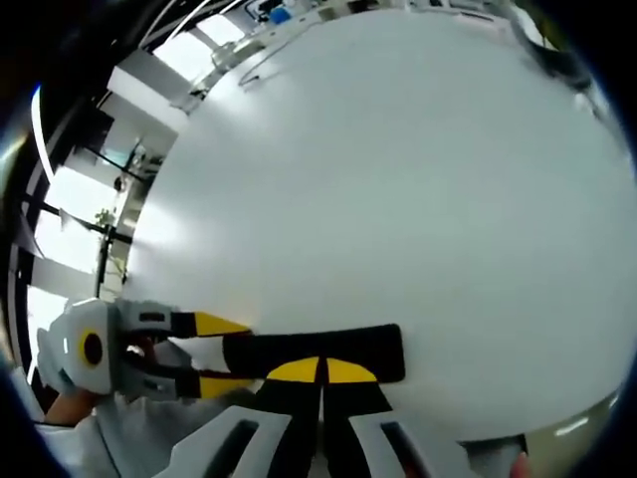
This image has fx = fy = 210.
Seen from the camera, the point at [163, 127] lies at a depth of 106.3 inches.
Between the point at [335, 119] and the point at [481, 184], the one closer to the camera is the point at [481, 184].
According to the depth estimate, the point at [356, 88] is 7.9 inches from the camera.
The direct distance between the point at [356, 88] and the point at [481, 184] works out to 7.7 inches.
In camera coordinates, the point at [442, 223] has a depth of 4.9 inches.
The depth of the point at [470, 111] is 5.0 inches.
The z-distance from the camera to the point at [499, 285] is 3.8 inches.
